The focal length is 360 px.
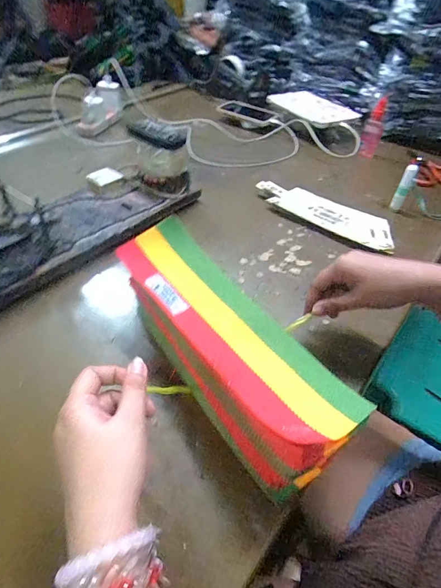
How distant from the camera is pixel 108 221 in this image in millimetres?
547

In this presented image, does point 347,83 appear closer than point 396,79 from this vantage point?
No

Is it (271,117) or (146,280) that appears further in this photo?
(271,117)

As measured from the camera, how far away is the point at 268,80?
1038 millimetres

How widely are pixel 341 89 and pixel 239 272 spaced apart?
0.718 metres

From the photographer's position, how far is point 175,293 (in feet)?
1.191

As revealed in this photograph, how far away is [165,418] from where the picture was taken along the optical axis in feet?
1.153

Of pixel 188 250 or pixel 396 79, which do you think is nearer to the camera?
pixel 188 250

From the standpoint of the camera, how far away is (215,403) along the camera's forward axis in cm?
33.5

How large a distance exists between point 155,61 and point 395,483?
1262 millimetres

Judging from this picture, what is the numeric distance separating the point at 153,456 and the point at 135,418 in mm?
108

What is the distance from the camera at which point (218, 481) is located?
0.317 metres

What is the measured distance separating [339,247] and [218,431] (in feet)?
1.172

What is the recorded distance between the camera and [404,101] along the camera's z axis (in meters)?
0.792

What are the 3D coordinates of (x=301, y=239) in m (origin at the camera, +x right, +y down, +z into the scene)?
(0.132, -0.090, 0.580)

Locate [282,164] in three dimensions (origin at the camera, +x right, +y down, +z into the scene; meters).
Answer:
(0.137, -0.283, 0.772)

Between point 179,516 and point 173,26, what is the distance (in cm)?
127.3

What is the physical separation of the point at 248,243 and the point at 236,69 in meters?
0.703

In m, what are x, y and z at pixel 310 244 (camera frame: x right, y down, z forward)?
(0.146, -0.080, 0.571)

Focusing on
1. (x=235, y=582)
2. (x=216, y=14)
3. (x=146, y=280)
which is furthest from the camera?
(x=216, y=14)

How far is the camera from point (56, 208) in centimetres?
56.4

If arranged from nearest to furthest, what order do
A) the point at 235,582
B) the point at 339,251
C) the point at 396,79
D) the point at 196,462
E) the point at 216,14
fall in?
the point at 235,582
the point at 196,462
the point at 339,251
the point at 396,79
the point at 216,14

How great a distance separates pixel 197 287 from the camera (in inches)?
14.64
